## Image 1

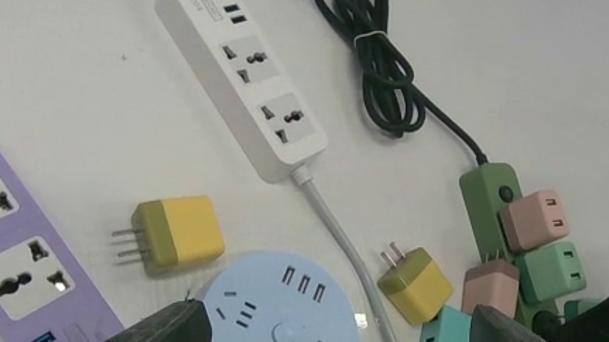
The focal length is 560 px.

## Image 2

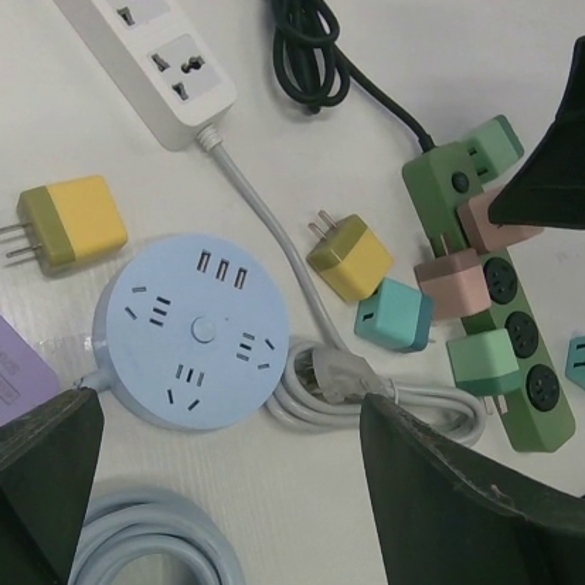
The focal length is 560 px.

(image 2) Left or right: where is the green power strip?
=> Right
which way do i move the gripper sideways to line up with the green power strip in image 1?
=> Right
